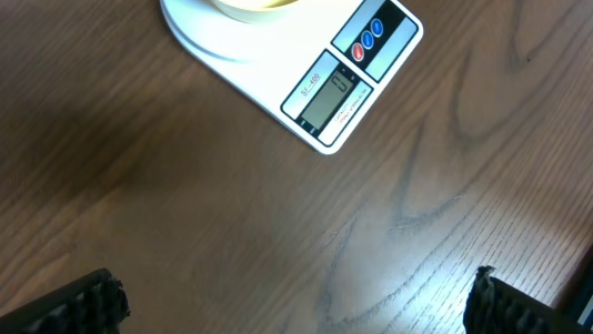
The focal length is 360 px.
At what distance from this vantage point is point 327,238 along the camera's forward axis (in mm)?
315

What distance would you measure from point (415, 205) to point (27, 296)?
33.9cm

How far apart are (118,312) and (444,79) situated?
0.328 metres

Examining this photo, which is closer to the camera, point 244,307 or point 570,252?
point 244,307

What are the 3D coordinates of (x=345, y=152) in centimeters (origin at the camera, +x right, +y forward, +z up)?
(4.4, 32.4, 1.3)

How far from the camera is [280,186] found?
317 millimetres

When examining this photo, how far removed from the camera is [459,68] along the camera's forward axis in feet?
1.113

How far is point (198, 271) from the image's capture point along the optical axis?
30.6 centimetres

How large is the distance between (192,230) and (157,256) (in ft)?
0.121

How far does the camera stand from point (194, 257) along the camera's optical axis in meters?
0.307

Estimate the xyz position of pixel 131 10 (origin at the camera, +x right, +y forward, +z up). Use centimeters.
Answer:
(-14.9, 32.6, 14.2)

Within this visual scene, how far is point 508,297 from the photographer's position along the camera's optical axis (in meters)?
0.081

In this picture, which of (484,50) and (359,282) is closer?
(359,282)

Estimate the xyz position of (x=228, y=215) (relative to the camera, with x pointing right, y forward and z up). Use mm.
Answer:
(-59, 312, -42)

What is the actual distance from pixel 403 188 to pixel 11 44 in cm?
37.0

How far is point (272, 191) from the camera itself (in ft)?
1.039

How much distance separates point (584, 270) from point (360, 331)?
0.217 metres

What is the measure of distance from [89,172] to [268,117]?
161mm

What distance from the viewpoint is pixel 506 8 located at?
349 millimetres

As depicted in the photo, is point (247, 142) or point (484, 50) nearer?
point (247, 142)

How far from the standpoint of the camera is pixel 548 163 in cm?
33.5
